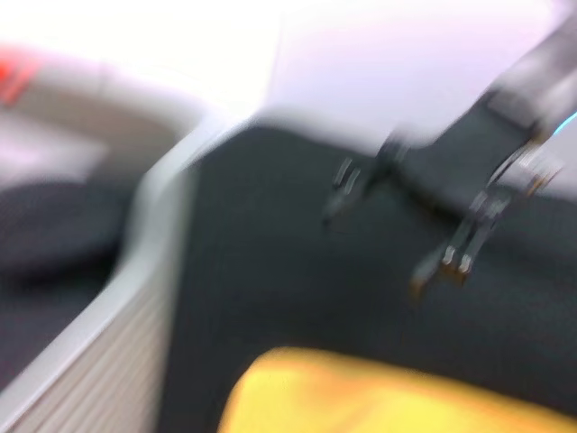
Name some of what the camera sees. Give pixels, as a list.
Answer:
- towel (361, 397)

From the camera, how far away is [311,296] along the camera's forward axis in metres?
0.523

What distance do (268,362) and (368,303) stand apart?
123 mm

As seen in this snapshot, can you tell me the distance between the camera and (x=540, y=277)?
1.829 ft

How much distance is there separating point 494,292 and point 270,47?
0.501 metres

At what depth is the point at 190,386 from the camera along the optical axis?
0.408 meters

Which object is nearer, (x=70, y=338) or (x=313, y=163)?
(x=70, y=338)

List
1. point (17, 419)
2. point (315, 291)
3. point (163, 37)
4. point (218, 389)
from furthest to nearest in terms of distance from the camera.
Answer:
point (163, 37)
point (315, 291)
point (218, 389)
point (17, 419)

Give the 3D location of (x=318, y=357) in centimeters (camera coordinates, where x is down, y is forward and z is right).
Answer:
(11.5, 45.7, 3.0)

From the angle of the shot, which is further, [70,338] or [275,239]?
[275,239]

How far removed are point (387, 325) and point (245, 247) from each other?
0.168 metres

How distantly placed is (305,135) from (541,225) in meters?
0.353

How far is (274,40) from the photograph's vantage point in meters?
0.830

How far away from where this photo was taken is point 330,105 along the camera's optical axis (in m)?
0.854

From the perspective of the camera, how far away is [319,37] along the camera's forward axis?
2.667ft

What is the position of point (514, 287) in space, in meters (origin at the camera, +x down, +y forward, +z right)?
(0.067, 0.539, 0.225)

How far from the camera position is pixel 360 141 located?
33.76 inches

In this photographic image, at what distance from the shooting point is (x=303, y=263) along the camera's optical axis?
0.563 m
